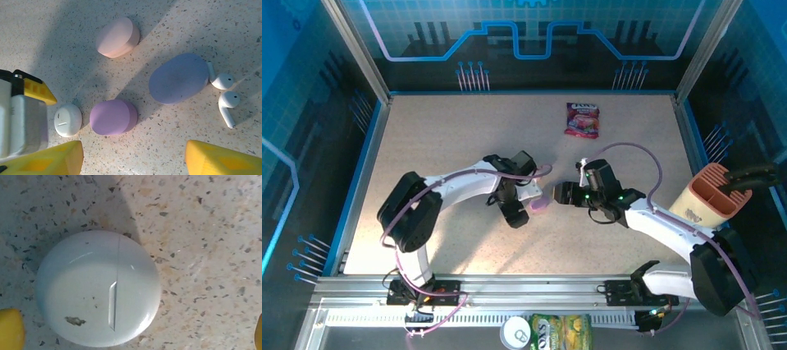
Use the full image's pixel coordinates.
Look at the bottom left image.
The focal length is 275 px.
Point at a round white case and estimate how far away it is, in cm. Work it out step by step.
Position in the image: (98, 288)
Endpoints: (35, 288), (160, 288)
Apparent size = 160 - 35 = 125 px
True size: about 4.7 cm
Depth = focal length * true size / apparent size = 275 * 4.7 / 125 = 10.3 cm
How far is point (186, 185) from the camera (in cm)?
10.8
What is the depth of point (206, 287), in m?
0.124
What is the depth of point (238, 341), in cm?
13.5
